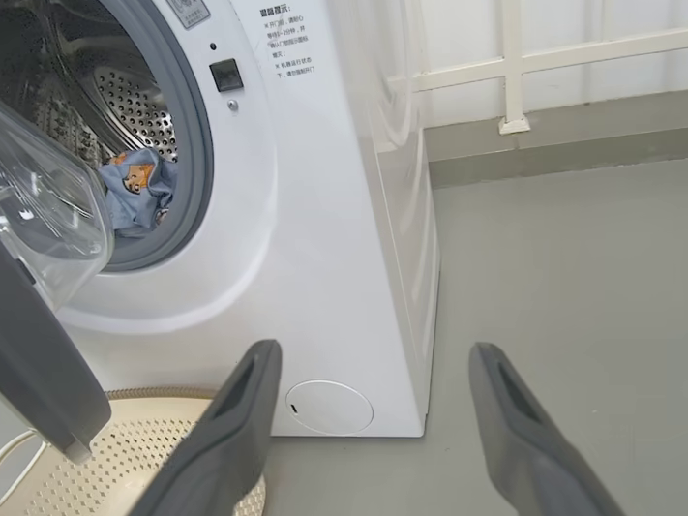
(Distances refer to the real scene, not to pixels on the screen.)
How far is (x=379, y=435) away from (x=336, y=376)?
11.3cm

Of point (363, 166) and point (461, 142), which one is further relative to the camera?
point (461, 142)

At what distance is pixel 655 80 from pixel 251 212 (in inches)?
42.60

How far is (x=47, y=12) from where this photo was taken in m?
0.662

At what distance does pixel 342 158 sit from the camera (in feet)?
1.267

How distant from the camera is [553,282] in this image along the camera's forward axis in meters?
0.767

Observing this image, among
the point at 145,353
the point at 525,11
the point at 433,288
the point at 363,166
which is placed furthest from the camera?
the point at 525,11

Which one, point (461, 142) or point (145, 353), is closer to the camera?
point (145, 353)

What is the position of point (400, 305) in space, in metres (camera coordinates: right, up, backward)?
(0.059, -0.049, -0.488)

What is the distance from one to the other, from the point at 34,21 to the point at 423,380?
2.341 ft

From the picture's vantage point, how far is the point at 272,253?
1.483 ft

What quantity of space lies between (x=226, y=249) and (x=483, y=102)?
0.858m

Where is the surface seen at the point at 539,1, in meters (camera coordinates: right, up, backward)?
(0.410, 0.538, -0.989)

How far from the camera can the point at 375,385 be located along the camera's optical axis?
0.531 m

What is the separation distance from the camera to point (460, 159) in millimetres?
1044

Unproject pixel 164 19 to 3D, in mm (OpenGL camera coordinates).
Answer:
(-132, 176, -358)

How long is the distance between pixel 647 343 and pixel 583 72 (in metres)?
0.725

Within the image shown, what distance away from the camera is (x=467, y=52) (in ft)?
3.483

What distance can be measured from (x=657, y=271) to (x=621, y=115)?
0.475m

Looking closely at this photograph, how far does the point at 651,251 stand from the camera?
76.5 cm

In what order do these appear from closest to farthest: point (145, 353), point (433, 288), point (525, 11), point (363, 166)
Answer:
point (363, 166), point (145, 353), point (433, 288), point (525, 11)

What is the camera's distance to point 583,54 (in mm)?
1007

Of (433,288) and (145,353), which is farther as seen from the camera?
(433,288)
